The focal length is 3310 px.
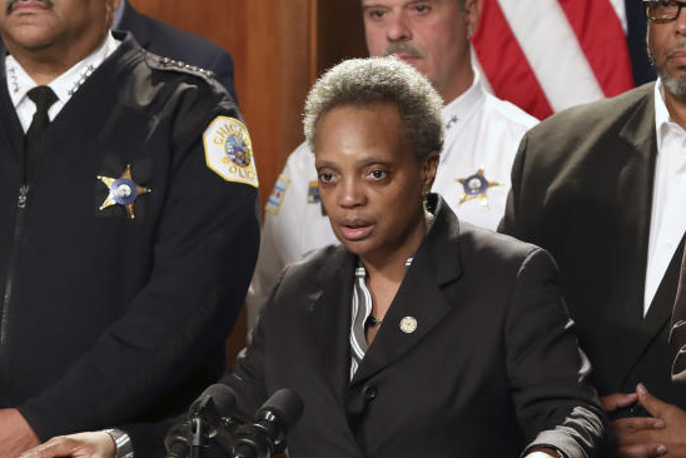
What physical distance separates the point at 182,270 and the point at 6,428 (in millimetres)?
583

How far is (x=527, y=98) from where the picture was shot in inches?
369

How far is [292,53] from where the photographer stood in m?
8.93

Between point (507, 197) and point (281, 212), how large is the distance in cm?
86

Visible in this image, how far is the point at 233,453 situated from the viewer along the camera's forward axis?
4.45 m

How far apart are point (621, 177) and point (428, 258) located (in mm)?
1300

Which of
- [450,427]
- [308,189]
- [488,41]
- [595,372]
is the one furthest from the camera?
[488,41]

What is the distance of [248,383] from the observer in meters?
5.64

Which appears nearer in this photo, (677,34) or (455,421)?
(455,421)

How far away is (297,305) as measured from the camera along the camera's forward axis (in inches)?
222

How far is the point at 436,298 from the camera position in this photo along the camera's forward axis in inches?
214

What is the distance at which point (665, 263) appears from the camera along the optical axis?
651 cm

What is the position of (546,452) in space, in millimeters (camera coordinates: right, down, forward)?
(304, 334, 4953)

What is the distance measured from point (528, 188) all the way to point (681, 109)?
362 millimetres

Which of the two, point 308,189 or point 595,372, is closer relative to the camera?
point 595,372

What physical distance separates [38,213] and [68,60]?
0.46 metres

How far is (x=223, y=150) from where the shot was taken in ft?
22.3

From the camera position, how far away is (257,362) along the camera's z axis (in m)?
5.67

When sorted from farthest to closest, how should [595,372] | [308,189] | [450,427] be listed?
[308,189], [595,372], [450,427]

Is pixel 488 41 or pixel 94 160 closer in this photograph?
pixel 94 160

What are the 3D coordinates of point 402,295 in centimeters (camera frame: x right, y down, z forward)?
(10, 11, 548)

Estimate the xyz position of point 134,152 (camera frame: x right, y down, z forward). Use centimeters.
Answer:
(-42, -16, 671)

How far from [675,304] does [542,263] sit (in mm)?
466
